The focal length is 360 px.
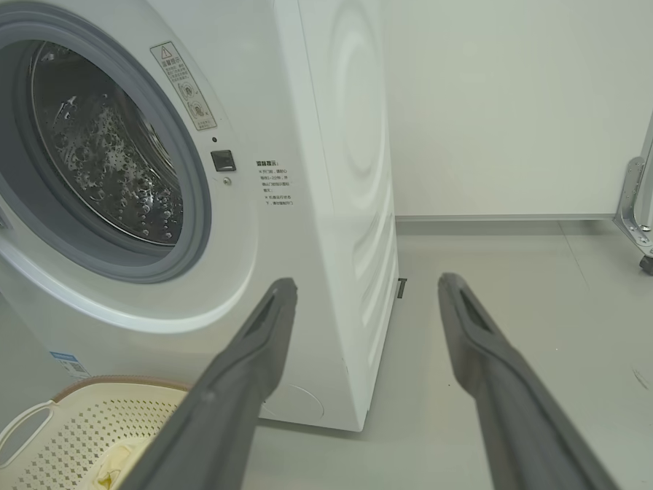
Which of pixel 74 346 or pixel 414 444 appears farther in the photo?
pixel 74 346

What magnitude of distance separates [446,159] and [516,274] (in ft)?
1.087

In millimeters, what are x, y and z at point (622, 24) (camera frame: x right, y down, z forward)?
(606, -455, 644)

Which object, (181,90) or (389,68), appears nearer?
(181,90)

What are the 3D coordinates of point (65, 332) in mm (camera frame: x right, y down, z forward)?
(-426, 143, 637)

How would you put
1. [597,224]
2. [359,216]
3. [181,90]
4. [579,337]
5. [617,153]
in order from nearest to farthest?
[181,90], [359,216], [579,337], [617,153], [597,224]

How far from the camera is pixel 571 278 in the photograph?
0.783 m

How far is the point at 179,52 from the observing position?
1.088 feet

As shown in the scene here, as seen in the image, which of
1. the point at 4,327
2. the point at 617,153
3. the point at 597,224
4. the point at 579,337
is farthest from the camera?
the point at 4,327

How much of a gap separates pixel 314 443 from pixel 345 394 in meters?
0.143

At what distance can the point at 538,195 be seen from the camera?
2.855ft

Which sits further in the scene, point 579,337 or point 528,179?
point 528,179

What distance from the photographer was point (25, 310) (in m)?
0.640

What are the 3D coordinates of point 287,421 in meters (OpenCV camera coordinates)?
(-0.064, 0.305, 0.636)

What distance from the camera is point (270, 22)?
28.0 centimetres

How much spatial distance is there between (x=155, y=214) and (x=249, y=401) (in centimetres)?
58.1

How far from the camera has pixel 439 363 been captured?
664 millimetres

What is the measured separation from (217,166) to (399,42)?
0.590m

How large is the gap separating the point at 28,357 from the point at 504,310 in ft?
3.608

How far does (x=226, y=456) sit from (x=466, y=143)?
90.1 cm

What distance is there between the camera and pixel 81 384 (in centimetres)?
61.0

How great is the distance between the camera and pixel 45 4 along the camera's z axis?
1.148 ft

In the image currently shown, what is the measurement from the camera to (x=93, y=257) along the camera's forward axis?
0.540 meters
